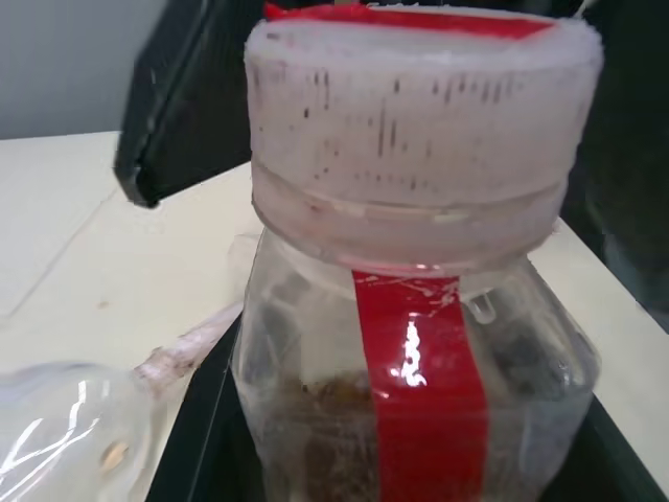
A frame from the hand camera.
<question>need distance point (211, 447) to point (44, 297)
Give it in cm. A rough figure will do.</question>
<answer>30 cm</answer>
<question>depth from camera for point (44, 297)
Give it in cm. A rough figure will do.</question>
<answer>29 cm</answer>
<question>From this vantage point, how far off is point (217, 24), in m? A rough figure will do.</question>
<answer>0.06 m</answer>
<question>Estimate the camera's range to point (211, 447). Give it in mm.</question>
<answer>57 mm</answer>
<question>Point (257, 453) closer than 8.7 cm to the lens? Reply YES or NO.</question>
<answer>YES</answer>
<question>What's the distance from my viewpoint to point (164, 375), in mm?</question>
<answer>170 mm</answer>
